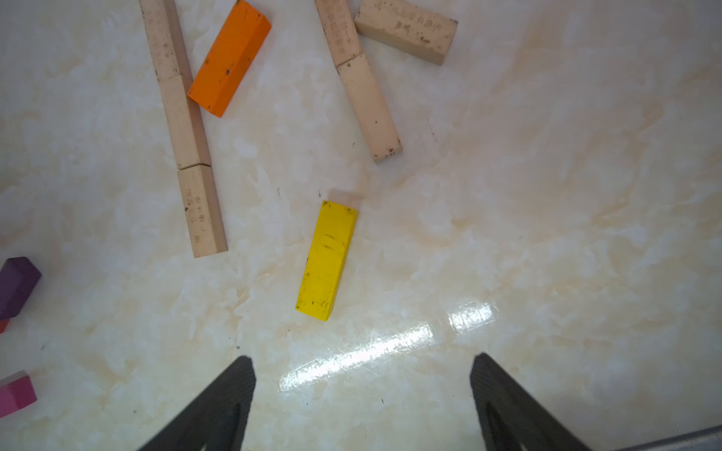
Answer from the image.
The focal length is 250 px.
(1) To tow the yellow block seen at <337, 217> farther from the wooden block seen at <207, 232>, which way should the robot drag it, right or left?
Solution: right
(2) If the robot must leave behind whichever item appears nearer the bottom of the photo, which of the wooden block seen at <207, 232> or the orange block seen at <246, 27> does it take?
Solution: the orange block
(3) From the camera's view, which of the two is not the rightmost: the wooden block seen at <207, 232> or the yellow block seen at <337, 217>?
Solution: the wooden block
